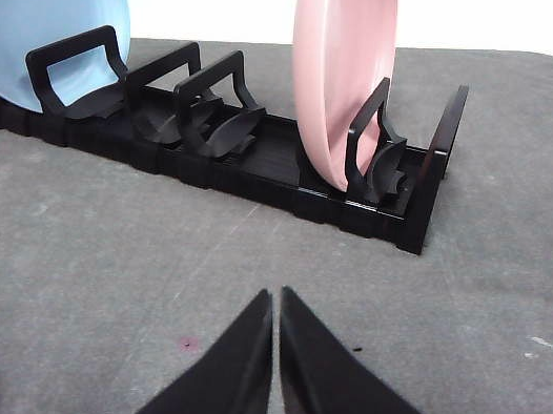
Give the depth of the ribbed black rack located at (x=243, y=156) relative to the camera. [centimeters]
~40.9 centimetres
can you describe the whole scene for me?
a black rack sits on a rough grey surface, holding a pale blue round item at the left and a pink one toward the right, both standing upright like plates. there are empty slots between them, and the dark tips of a gripper poke up from the bottom edge. the surface has a few small marks, including a reddish spot.
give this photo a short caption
blue and pink dishes in a black rack
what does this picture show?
it shows a black rack on a grey surface with a light blue dish and a pink dish standing in it, seen from just behind a dark gripper.
